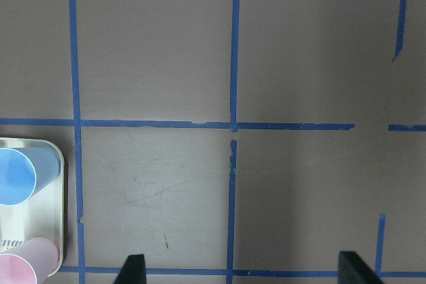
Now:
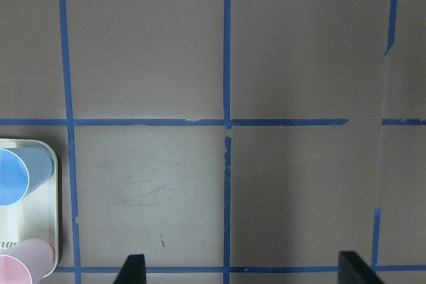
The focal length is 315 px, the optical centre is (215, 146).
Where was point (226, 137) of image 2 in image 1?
[232, 141]
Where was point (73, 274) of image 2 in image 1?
[77, 273]
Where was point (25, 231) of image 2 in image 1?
[31, 231]
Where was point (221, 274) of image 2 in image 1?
[224, 276]
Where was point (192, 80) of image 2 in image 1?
[199, 82]
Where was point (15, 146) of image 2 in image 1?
[23, 145]
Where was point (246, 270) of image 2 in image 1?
[249, 274]
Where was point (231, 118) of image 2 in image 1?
[237, 121]
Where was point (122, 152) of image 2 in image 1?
[128, 153]
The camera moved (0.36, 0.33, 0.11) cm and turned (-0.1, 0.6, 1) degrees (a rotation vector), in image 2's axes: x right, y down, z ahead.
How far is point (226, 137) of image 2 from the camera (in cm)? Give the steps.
Match in image 1: (232, 141)
Lens distortion: small
With the camera's turn undone = (232, 141) rotated by (0.1, -0.6, -1) degrees = (229, 140)
Shift in x = 229 - 226 = 3 px, too small to triangulate
Depth by eye: about 48.6 cm
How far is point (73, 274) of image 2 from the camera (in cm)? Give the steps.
Match in image 1: (77, 273)
Lens distortion: small
With the camera's turn undone = (77, 273) rotated by (0.1, -0.6, -1) degrees = (75, 275)
Shift in x = 75 - 73 = 2 px, too small to triangulate
Depth by eye: about 51.0 cm
